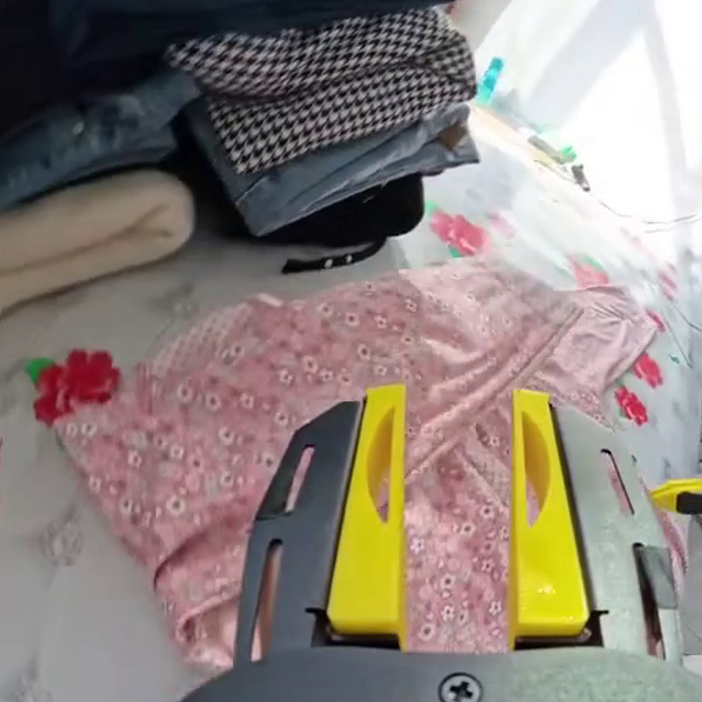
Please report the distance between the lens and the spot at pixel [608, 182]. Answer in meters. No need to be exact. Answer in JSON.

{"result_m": 1.62}

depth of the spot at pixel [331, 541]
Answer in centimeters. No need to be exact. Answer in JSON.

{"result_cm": 7}

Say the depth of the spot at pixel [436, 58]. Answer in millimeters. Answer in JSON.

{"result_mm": 393}

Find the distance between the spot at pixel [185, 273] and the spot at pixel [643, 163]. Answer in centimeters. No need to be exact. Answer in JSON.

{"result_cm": 206}

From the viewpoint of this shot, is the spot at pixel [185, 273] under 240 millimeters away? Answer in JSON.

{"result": false}

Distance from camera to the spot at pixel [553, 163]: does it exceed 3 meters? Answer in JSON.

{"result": false}

